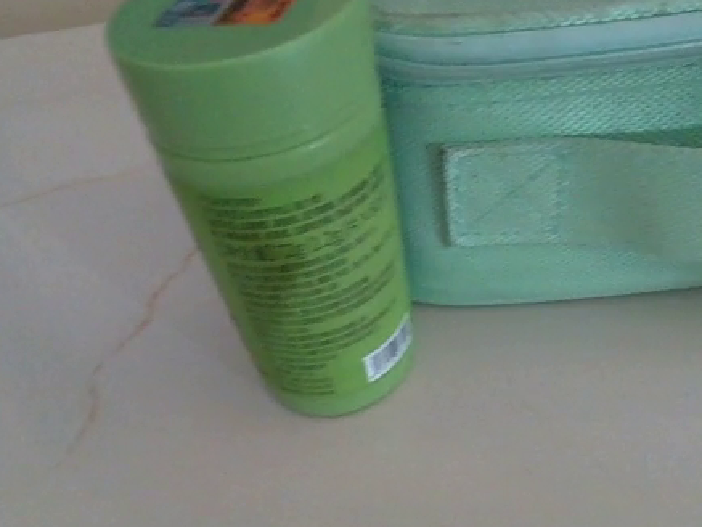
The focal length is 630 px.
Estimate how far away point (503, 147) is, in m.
0.152
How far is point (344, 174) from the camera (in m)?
0.126
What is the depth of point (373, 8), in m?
0.143
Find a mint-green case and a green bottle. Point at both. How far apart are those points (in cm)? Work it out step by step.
Mint-green case: at (632, 174), depth: about 15.1 cm
Green bottle: at (286, 204), depth: about 12.6 cm
Gap across the image: about 8.0 cm
Depth gap = 15.1 - 12.6 = 2.5 cm
Straight-line distance = sqrt(gap across the image^2 + depth gap^2) = sqrt(8.0^2 + 2.5^2) = 8.4 cm
